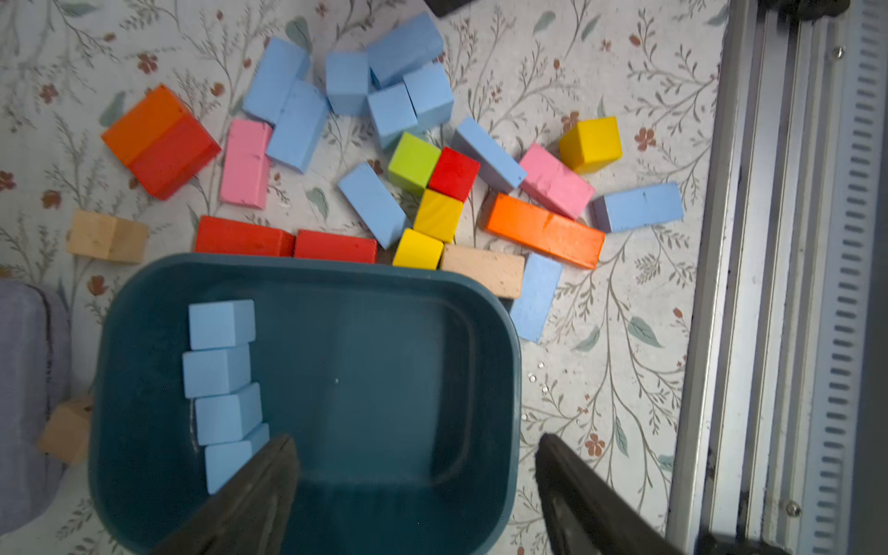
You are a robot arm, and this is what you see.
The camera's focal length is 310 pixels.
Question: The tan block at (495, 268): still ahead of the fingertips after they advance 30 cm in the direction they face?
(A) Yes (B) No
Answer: B

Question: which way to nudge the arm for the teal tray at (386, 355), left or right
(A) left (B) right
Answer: A

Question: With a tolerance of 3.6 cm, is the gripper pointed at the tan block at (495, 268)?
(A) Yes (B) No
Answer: B

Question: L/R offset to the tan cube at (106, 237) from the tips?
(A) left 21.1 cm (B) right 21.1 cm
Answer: A

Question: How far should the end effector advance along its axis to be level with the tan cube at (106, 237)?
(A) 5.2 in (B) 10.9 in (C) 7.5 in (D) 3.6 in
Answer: A

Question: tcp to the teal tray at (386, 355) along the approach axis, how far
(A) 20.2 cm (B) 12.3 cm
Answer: B

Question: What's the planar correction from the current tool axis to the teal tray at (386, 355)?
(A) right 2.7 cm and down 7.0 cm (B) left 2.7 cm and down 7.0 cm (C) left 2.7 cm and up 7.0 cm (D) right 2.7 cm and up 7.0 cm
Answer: B

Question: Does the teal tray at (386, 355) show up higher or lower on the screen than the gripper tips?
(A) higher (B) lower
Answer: A

